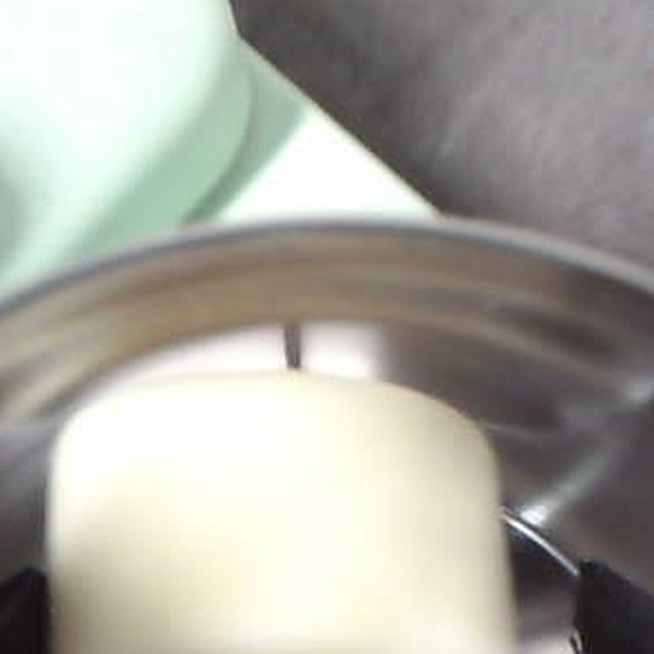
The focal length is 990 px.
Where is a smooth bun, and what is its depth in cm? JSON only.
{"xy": [275, 531], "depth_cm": 10.8}
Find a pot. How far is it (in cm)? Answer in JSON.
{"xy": [471, 266], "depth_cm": 10.8}
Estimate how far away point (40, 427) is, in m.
0.116
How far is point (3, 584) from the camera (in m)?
0.117
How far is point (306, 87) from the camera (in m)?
0.259
